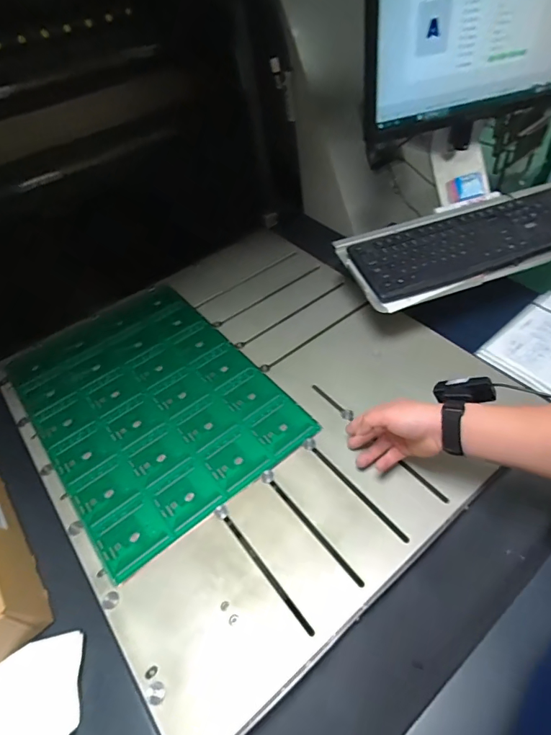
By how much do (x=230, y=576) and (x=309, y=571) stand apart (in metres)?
0.097

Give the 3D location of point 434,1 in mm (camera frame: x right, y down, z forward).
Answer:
(227, -513, 609)

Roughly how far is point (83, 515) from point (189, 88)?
43.47 inches

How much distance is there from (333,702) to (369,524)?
19.2 cm

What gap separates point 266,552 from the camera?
551 mm

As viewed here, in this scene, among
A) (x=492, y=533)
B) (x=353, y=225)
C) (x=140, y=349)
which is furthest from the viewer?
(x=353, y=225)

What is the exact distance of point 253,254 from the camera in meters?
1.032

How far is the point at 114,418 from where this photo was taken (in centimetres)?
73.6

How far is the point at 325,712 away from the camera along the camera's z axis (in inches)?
17.42

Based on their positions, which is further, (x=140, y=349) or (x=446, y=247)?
(x=140, y=349)

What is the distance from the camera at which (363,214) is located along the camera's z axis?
1.065 meters

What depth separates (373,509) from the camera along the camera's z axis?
0.567 m

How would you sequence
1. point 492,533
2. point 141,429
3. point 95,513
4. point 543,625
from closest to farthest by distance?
point 543,625 → point 492,533 → point 95,513 → point 141,429

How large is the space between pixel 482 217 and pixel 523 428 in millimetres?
494

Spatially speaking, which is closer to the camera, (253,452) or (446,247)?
(253,452)

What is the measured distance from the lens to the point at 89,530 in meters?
0.610

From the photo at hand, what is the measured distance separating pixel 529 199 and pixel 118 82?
3.280ft

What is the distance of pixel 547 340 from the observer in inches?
28.14

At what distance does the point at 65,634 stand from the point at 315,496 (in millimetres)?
336

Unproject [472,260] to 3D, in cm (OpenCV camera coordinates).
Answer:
(32.9, -17.6, 70.4)

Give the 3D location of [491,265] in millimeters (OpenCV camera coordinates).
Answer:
(362, -167, 702)

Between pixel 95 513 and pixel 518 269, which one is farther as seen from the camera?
pixel 518 269

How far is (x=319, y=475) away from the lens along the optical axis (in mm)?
611
